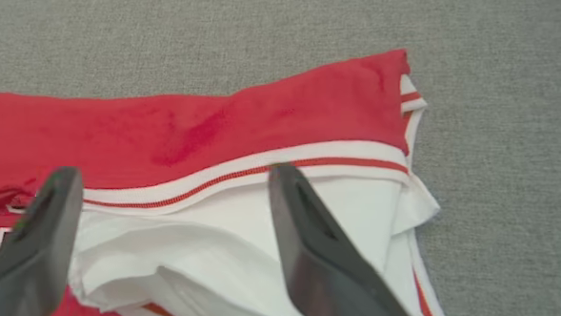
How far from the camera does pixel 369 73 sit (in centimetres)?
22.2

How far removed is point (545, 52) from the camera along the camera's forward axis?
0.261m

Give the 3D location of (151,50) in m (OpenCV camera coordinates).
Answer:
(-0.075, -0.064, 0.269)

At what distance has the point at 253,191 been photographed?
199 millimetres

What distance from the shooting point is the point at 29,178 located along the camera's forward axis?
0.678 ft

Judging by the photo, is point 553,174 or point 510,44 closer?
point 553,174

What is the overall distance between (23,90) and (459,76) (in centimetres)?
23.7

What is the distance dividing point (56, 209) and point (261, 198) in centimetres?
11.7

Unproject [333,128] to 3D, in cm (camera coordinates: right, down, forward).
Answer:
(2.1, -1.3, 20.8)

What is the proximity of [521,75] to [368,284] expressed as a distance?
0.673 feet

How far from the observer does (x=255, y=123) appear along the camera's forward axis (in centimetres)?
21.7

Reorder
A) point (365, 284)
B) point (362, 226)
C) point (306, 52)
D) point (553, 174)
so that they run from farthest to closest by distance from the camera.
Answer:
point (306, 52)
point (553, 174)
point (362, 226)
point (365, 284)

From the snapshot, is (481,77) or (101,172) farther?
(481,77)

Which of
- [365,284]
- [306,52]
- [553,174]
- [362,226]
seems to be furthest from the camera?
[306,52]

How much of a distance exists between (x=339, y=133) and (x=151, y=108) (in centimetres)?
9.3

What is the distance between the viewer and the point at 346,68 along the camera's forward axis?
0.734ft

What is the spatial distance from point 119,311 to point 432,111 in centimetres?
16.8

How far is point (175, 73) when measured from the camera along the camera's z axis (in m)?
0.258

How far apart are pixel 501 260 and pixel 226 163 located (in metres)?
0.112

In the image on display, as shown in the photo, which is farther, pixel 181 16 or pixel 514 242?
pixel 181 16

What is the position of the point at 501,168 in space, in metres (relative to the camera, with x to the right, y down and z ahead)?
(0.090, 0.004, 0.227)

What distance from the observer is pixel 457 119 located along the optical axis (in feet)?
0.786

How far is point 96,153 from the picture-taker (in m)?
0.219
